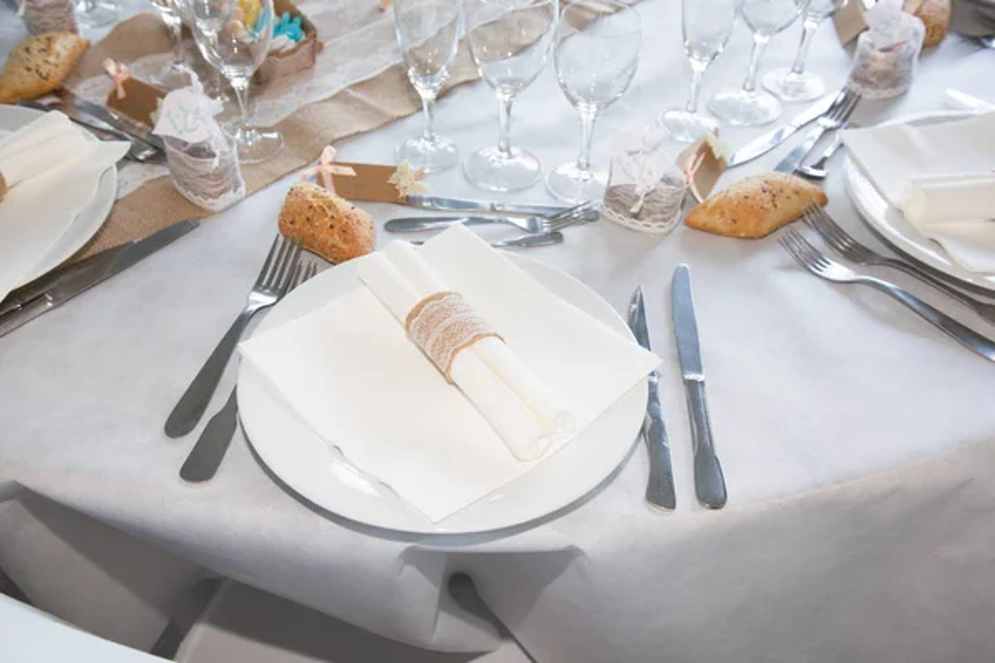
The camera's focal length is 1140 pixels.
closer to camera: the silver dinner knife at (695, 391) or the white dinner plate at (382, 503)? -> The white dinner plate
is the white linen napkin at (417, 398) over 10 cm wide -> Yes
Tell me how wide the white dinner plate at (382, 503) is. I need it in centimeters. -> ~24.9 cm
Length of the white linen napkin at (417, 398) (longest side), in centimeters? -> ~25.7 cm
